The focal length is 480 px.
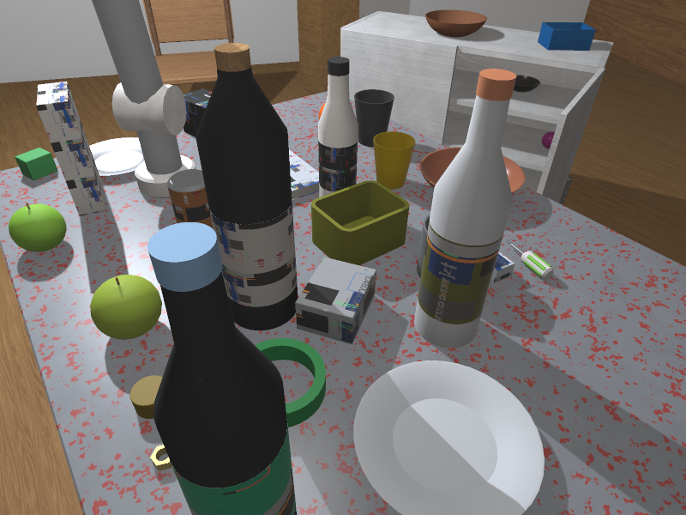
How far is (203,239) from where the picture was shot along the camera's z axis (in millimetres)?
216

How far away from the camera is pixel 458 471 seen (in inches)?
17.33

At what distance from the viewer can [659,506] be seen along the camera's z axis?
0.422 metres

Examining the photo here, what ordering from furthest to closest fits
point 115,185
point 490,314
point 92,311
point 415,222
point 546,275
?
1. point 115,185
2. point 415,222
3. point 546,275
4. point 490,314
5. point 92,311

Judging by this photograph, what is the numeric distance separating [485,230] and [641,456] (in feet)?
0.861

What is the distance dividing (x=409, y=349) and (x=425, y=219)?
0.583 feet

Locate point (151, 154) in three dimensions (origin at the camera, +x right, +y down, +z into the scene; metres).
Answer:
(-0.310, -0.167, 0.776)

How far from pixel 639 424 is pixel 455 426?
0.188 meters

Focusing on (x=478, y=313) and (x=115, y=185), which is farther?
(x=115, y=185)

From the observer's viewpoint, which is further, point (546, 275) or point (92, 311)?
point (546, 275)

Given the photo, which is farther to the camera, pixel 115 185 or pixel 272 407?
pixel 115 185

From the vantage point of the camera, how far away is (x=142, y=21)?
66.3 cm

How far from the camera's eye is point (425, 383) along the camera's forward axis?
1.667 ft

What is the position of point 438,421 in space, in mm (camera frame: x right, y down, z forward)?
(96, 164, 480)

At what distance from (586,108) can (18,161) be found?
130.3cm

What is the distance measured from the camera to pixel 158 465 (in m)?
0.435

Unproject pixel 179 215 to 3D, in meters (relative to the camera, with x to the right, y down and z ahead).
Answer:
(-0.204, -0.053, 0.601)

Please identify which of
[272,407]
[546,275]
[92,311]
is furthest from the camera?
[546,275]

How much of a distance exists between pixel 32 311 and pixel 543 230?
72.4cm

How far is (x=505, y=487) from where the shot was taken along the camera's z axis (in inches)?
16.66

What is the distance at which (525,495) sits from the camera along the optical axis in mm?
411

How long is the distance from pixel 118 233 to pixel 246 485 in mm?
552

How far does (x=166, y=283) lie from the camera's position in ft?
0.698
